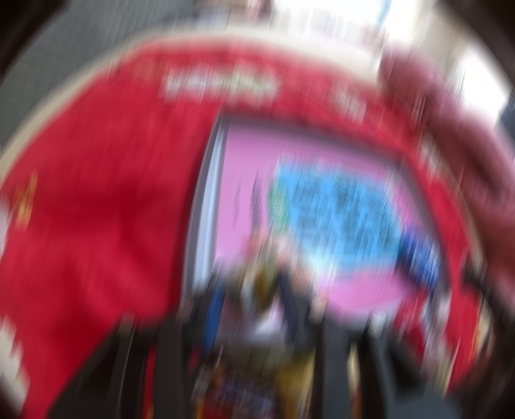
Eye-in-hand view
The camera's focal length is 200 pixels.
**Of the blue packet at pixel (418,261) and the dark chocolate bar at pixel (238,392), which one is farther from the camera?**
blue packet

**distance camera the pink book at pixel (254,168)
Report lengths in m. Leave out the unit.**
0.203

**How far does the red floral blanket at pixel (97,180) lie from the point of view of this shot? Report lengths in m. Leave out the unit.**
0.149

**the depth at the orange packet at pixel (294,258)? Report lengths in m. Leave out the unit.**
0.142

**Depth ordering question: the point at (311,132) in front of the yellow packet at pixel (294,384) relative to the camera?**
Nope

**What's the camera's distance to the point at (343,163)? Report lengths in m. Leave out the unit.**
0.240

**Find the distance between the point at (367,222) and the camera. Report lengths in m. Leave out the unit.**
0.200

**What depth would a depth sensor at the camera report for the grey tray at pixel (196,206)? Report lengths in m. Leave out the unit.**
0.140

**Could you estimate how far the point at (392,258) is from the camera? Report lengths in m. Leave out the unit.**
0.184

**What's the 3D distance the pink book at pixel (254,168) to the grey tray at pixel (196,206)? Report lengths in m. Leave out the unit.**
0.088

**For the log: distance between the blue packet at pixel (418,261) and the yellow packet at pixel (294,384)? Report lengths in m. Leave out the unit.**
0.187

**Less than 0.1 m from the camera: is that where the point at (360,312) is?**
Nope

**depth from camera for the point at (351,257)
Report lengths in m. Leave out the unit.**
0.174

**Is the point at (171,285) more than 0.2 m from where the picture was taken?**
Nope

